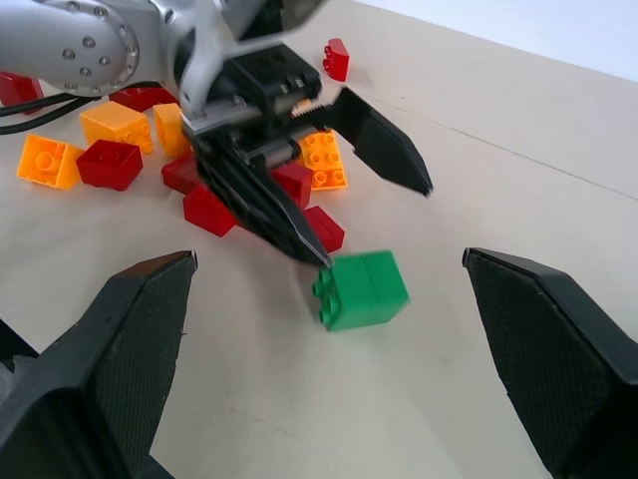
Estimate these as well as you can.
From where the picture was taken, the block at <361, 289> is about 201 mm away.
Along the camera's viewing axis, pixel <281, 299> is 227 mm out.
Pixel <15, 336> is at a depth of 196 mm.
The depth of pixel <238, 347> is 204 mm.
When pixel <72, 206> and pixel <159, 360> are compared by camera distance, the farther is pixel <72, 206>.
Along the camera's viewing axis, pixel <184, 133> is 177 mm out.
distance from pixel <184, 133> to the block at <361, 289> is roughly 113 mm
